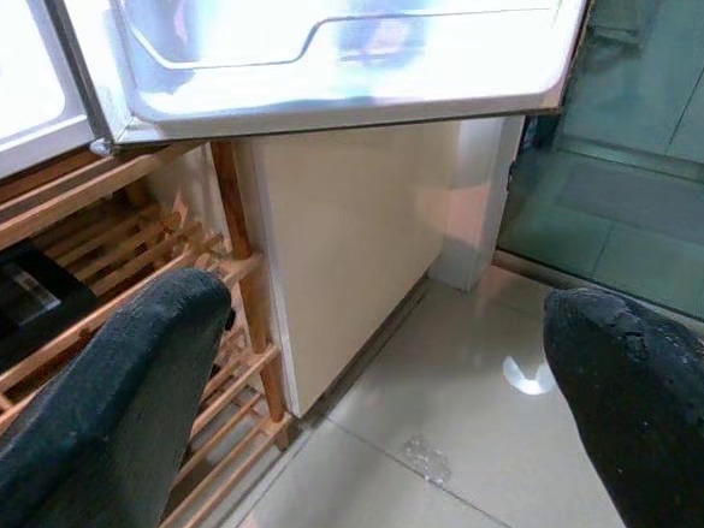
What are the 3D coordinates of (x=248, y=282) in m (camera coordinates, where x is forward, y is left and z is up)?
(0.613, 0.131, -0.023)

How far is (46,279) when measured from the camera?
0.511 m

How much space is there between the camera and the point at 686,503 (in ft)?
0.217

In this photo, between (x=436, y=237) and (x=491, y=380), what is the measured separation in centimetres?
30.1

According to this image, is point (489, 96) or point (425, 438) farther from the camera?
point (425, 438)

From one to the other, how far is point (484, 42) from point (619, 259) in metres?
0.936

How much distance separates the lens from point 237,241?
0.577 metres

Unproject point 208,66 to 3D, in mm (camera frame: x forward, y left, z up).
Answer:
(349, 104, 144)

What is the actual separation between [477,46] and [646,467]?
0.350m

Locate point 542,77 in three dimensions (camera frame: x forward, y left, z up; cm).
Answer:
(35.9, -14.1, 13.9)

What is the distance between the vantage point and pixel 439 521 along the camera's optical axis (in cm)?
79.1

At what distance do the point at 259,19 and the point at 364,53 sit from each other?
0.079 meters

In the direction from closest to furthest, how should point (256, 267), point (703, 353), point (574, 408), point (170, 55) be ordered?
1. point (703, 353)
2. point (574, 408)
3. point (170, 55)
4. point (256, 267)

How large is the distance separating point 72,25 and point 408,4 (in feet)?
0.809

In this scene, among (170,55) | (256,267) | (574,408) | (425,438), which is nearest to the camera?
(574,408)

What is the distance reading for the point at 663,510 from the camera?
7.1cm

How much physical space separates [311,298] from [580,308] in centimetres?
62.3

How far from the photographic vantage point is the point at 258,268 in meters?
0.603

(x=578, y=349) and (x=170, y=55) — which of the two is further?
(x=170, y=55)

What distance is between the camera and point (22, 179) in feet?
1.298

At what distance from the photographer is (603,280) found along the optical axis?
1080 mm

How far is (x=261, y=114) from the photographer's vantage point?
34.7cm
